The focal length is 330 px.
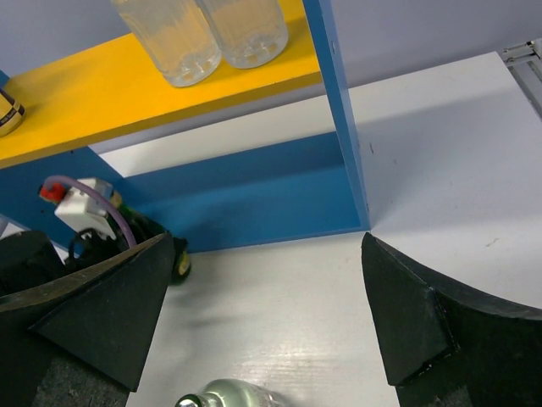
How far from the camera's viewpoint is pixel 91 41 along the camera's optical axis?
590mm

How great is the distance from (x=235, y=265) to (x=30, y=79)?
1.310ft

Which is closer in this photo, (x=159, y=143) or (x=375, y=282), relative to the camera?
(x=375, y=282)

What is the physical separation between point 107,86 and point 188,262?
10.95 inches

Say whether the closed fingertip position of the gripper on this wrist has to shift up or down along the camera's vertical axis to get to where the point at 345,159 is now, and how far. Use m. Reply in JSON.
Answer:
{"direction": "up", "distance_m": 0.063}

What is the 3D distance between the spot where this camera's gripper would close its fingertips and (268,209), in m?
0.39

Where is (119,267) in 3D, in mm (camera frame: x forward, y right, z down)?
(102, -49, 20)

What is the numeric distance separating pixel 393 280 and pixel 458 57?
0.66 m

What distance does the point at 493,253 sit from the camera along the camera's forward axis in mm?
403

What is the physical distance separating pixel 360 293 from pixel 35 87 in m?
0.52

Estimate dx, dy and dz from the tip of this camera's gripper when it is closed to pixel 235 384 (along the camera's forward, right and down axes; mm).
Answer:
(163, -34, 154)

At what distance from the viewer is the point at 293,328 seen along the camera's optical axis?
0.43 m

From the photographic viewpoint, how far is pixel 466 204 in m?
0.45

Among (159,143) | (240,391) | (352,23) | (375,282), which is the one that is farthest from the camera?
(159,143)

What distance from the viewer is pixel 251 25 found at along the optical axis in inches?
10.61

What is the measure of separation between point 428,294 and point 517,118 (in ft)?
1.79

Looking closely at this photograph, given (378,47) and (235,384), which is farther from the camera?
(378,47)

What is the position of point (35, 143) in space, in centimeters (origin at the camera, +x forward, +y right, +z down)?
(36.2, -26.7, -6.4)

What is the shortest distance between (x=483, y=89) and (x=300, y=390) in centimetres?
54.0

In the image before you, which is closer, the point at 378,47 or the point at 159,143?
the point at 378,47

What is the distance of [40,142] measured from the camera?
0.36 meters

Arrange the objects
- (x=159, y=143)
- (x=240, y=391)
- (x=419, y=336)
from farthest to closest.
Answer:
(x=159, y=143), (x=240, y=391), (x=419, y=336)

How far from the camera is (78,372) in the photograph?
0.267 feet

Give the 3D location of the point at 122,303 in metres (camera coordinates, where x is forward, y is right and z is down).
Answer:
(0.103, -0.048, 0.032)

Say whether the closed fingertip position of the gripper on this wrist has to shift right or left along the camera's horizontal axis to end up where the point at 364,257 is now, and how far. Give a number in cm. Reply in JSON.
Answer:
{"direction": "right", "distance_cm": 4.2}

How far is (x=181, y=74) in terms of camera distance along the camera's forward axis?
0.31 meters

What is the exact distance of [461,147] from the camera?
499mm
